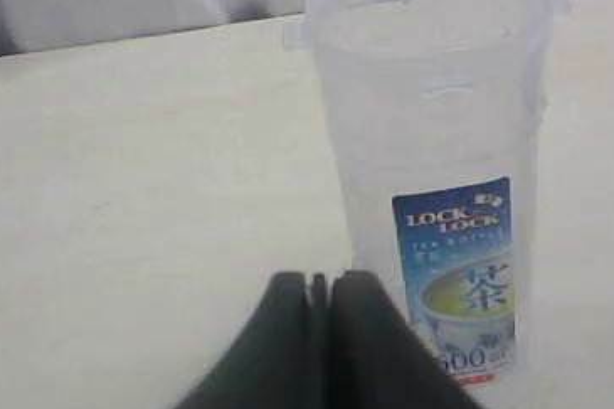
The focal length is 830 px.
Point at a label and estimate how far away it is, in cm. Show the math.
Location: (456, 246)
Opposite edges: (405, 293), (513, 277)
Apparent span = sqrt((513 - 405)^2 + (293 - 277)^2) = 109 px
True span ≈ 3.9 cm
Depth = focal length * true span / apparent span = 830 * 3.9 / 109 = 29.7 cm
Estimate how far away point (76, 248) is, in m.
0.452
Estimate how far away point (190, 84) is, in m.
0.597
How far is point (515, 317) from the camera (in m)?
0.308
